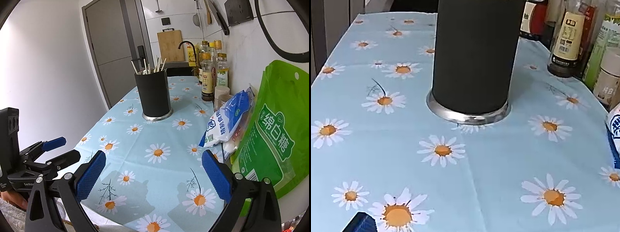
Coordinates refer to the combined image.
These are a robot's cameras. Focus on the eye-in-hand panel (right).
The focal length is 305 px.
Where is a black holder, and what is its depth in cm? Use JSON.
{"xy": [474, 53], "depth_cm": 35.0}
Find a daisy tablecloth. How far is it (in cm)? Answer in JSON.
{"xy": [480, 186], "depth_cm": 30.6}
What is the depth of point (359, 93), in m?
0.418
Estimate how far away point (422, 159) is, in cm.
32.5
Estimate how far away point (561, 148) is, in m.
0.381
